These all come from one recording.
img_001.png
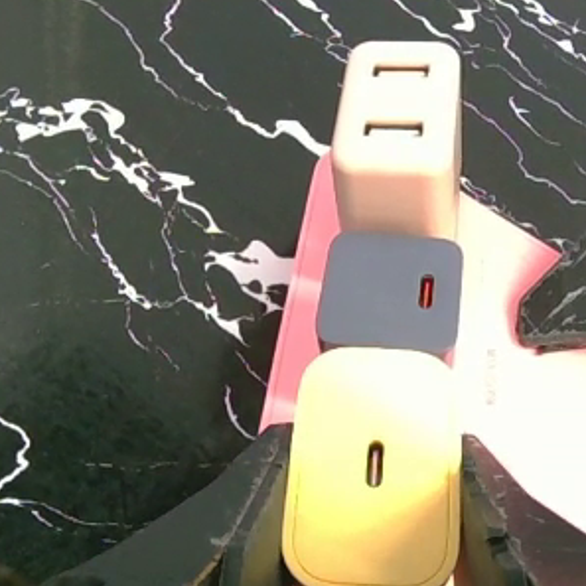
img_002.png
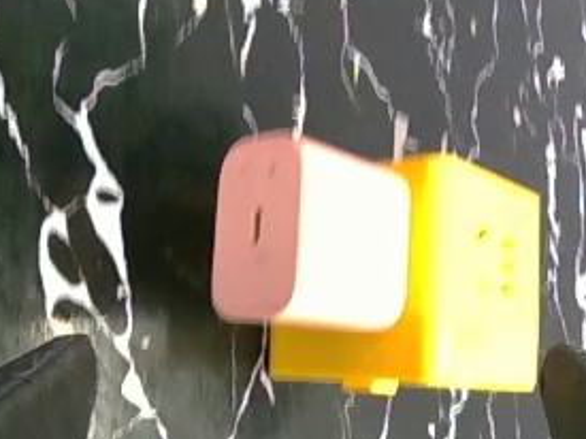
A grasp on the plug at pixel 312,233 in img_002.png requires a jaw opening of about 4.8 cm.
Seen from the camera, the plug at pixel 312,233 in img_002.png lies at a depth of 18.5 cm.
